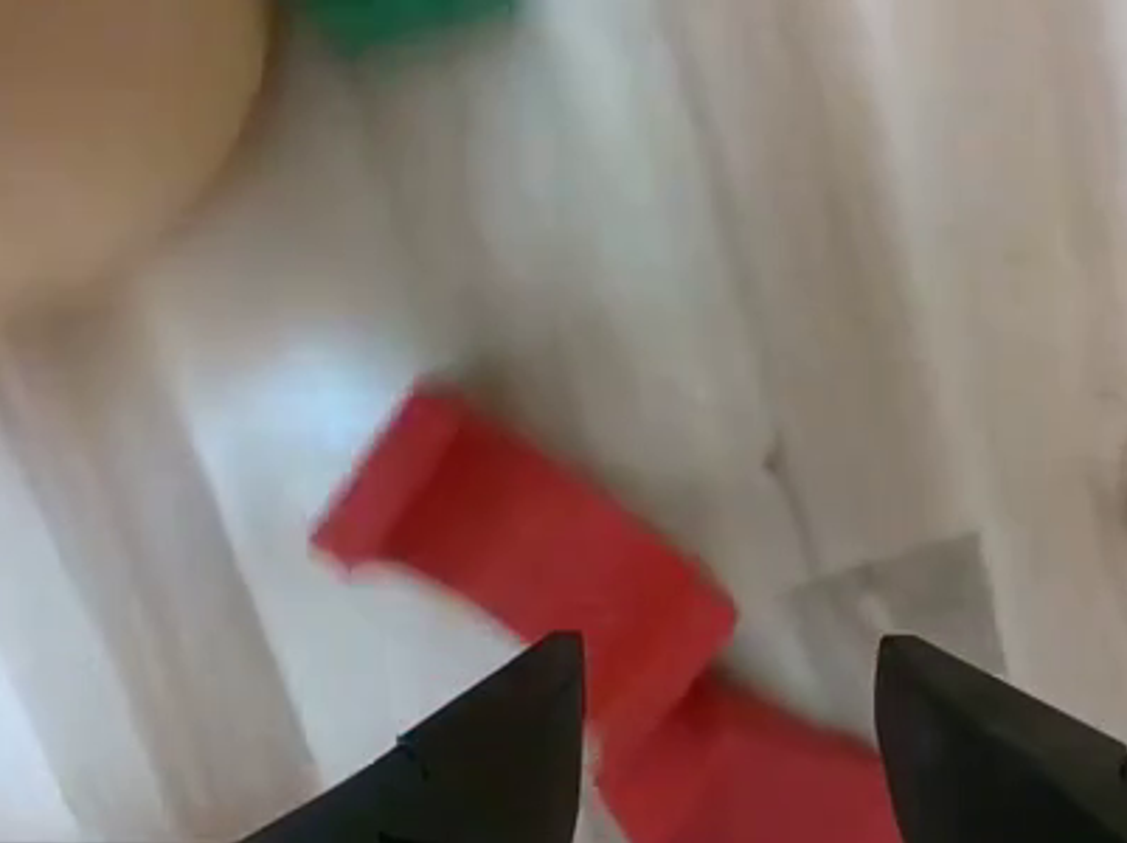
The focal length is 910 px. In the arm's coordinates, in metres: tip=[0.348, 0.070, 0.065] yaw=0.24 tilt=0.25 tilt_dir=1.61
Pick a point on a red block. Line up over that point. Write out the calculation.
Red block: at (588, 605)
Spot straight below the gripper: (696, 598)
Gap right in the image ≈ -0.019 m
Gap up in the image ≈ -0.001 m
Image right, in the arm's axes = (cos(yaw), sin(yaw)) = (cos(0.24), sin(0.24)) = (0.971, 0.238)
Image up, in the arm's axes = (-sin(yaw), cos(yaw)) = (-0.238, 0.971)
Move = gap right × image right + gap up × image up = -0.019 × (0.971, 0.238) + (-0.001) × (-0.238, 0.971) = (-0.018, -0.005) m
New position = tip + move = (0.348, 0.070) + (-0.018, -0.005) = (0.330, 0.065) m
Length of the move = √((-0.018)² + (-0.005)²) = 0.019 m
Already lined up (within 0.02 m)? 0.019 < 0.02, so yes
